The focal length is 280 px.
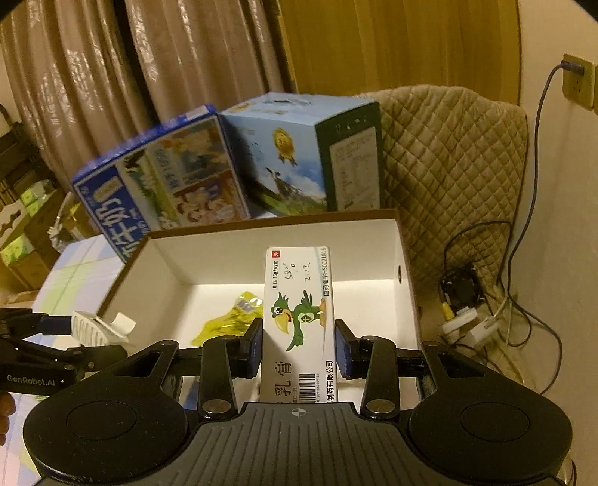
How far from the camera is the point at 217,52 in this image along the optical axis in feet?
3.432

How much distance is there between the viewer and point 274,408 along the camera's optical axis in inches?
2.28

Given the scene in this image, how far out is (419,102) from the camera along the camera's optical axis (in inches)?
16.67

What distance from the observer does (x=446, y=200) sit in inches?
21.21

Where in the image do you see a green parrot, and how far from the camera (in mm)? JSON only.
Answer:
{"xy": [299, 320], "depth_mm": 134}

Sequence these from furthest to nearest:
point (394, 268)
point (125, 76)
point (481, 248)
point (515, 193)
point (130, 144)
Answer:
point (125, 76), point (481, 248), point (515, 193), point (130, 144), point (394, 268)

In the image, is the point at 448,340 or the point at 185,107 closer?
the point at 448,340

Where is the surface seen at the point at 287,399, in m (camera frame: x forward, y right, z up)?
(0.115, -0.005, -0.063)

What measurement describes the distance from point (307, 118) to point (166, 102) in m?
1.259

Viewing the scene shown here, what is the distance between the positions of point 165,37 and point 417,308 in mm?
1549

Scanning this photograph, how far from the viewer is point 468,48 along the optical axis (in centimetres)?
36.1

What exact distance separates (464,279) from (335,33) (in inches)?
25.54

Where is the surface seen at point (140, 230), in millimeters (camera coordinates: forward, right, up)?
(462, -292, 52)

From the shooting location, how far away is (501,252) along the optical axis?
59.9 centimetres

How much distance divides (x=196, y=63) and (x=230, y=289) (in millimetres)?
1225

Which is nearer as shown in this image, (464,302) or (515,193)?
(515,193)

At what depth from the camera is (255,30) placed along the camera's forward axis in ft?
3.015

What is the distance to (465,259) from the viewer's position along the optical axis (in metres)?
0.631

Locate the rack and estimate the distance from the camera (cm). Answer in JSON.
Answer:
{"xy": [95, 329], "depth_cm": 19.2}
